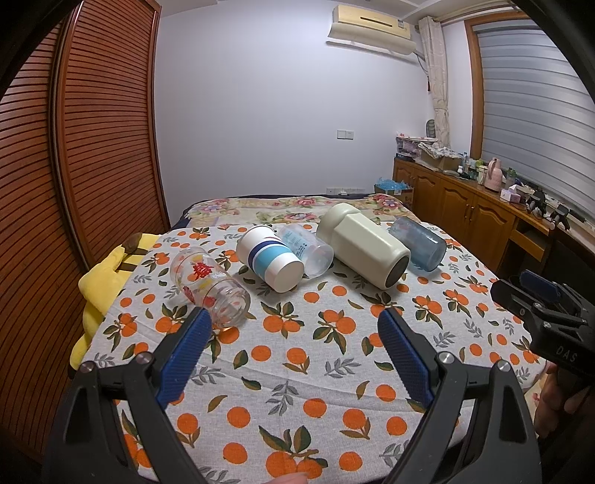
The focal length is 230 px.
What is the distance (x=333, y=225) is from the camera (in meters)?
0.335

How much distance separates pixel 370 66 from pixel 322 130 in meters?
0.908

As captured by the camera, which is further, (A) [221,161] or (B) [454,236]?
(A) [221,161]

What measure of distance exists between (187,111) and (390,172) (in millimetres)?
2171

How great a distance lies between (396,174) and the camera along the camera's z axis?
220.1 cm

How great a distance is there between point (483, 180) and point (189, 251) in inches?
75.40

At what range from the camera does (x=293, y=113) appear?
1856 millimetres

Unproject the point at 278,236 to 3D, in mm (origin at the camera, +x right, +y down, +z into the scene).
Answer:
(-27, -17, 359)

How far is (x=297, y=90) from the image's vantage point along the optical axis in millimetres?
1746

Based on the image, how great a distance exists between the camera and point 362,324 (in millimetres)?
255

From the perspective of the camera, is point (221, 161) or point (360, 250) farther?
point (221, 161)

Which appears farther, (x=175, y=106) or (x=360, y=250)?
(x=175, y=106)

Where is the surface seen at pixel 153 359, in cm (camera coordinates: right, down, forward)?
(-5.3, 4.1, 6.4)

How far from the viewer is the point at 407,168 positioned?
198.3 centimetres

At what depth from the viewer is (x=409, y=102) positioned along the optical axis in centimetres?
186.5

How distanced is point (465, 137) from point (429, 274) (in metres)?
2.063

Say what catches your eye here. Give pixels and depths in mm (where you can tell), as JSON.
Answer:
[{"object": "clear plastic cup", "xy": [307, 250]}, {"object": "cream flask-like cup", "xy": [366, 244], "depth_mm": 298}, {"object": "slatted wooden wardrobe", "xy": [74, 149]}, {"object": "yellow plush", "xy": [100, 279], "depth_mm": 383}, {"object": "orange-print cloth", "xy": [298, 357], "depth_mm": 214}, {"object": "blue translucent cup", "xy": [418, 242], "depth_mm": 340}]

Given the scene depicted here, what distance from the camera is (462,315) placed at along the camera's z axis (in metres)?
0.251
